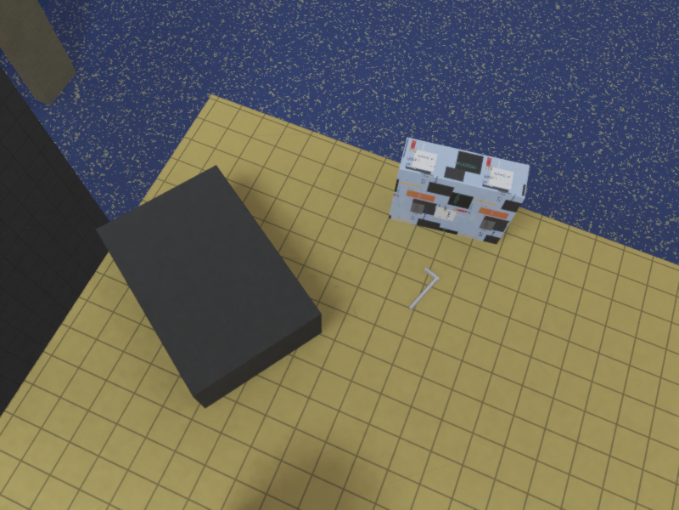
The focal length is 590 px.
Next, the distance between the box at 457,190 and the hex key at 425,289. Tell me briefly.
Looks like 80 millimetres.
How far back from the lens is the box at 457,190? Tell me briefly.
It's 415 millimetres away.
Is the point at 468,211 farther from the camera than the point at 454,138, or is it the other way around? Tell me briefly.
The point at 454,138, by depth.
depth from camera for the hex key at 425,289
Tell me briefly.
Estimated at 448 millimetres.
